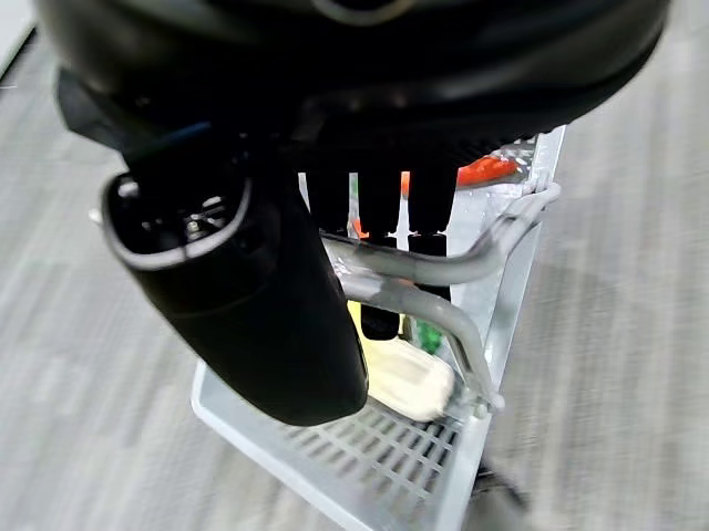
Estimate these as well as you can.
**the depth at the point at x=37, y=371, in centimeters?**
Around 89.4 cm.

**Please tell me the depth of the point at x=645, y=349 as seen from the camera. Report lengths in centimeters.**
Around 52.9 cm.

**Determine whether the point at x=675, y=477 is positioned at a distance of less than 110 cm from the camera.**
Yes.

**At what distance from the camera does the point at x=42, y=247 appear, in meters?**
Around 1.039 m.

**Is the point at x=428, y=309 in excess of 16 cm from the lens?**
No.

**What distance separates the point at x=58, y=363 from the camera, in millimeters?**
Around 882 mm.

